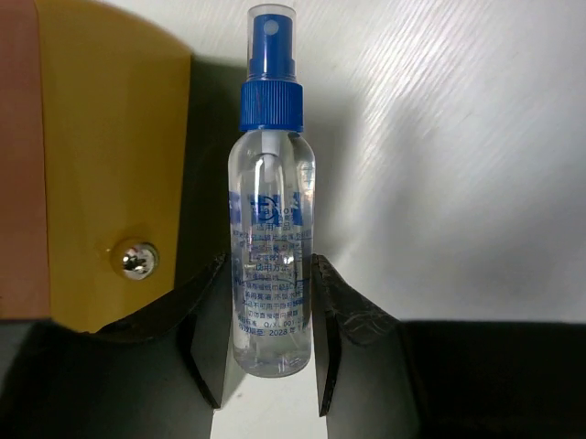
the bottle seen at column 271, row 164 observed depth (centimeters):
12.2
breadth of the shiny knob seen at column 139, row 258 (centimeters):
1.7
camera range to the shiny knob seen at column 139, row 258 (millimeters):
181
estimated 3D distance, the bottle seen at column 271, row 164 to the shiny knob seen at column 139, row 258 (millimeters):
98
